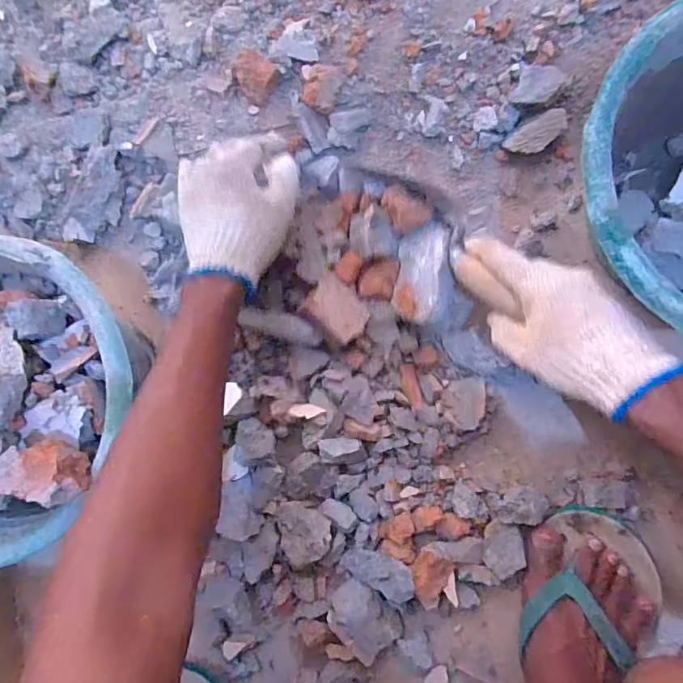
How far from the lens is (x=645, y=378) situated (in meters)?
0.328

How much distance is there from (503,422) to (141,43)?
56.6 cm

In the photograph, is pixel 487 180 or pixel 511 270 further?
pixel 487 180

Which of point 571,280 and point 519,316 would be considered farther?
point 519,316

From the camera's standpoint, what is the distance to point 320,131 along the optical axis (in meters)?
0.504

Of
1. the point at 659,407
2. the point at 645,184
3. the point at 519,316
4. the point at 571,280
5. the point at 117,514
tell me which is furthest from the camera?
the point at 645,184

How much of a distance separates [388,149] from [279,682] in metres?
0.569

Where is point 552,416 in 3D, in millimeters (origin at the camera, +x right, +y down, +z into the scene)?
(212, 75, 487)

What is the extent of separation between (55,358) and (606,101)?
45.6cm

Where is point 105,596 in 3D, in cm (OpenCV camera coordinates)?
(-12.2, 13.1, 25.0)

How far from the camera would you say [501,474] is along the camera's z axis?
490 millimetres

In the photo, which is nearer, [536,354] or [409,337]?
[536,354]

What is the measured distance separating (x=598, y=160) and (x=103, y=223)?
19.06 inches

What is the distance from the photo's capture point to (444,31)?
489 mm

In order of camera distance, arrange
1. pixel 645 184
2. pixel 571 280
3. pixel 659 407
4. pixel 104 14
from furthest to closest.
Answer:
pixel 104 14, pixel 645 184, pixel 571 280, pixel 659 407

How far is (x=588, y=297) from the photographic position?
13.97 inches

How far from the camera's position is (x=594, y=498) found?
1.524 ft

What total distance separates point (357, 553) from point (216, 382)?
24.7 cm

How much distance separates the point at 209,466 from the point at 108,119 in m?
0.428

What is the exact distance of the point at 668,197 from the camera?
44.6cm

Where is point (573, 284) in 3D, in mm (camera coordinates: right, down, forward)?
(173, -43, 362)

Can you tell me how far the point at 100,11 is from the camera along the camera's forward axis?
533mm

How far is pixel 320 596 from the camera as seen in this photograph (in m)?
0.490
